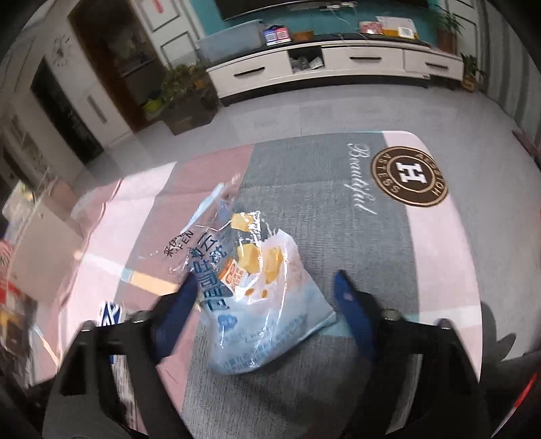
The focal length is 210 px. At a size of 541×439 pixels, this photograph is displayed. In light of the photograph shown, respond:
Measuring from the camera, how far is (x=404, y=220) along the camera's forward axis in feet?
0.457

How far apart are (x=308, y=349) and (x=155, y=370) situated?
98mm

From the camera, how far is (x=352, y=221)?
154 mm

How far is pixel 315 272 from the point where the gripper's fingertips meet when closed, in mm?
34

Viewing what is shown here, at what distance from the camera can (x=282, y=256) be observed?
4.44 inches

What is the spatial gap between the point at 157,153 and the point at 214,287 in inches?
64.80

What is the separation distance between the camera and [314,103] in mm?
1145

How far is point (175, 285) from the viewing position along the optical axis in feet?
0.542

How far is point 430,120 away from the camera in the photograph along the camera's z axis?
801 millimetres

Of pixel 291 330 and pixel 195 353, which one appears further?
pixel 195 353

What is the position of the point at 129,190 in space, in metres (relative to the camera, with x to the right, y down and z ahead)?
(-0.234, -0.048, 0.293)

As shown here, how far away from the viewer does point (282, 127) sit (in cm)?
106.4

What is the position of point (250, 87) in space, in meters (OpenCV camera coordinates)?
(-0.135, -0.984, 1.325)

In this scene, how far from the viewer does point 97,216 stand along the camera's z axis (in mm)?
291

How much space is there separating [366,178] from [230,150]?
17.3 centimetres

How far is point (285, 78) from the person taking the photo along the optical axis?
1240mm

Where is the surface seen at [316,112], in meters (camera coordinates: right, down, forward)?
(0.282, -0.617, 1.070)

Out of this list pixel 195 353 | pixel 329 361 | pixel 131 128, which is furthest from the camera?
pixel 131 128

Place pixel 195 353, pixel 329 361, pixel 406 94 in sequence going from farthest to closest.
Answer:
pixel 406 94 → pixel 195 353 → pixel 329 361

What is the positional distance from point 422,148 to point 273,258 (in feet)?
0.673

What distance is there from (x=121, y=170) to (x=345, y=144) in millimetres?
1980

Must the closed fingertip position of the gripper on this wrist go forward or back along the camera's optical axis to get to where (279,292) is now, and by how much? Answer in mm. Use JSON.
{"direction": "back", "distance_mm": 24}

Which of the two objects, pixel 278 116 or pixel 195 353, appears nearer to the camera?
pixel 195 353

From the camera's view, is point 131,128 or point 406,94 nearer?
point 406,94

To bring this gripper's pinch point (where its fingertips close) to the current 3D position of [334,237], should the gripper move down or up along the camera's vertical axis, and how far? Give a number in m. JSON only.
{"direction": "up", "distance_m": 0.023}

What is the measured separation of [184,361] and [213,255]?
9.4 centimetres

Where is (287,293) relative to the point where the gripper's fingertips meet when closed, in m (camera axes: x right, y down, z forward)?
(0.009, 0.003, -0.024)
